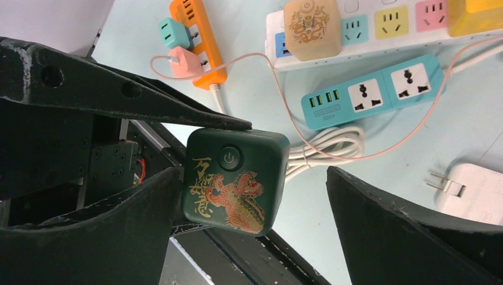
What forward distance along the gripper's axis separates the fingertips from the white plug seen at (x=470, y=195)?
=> roughly 2.0 in
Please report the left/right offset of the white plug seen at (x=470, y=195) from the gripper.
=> right 9.4 in
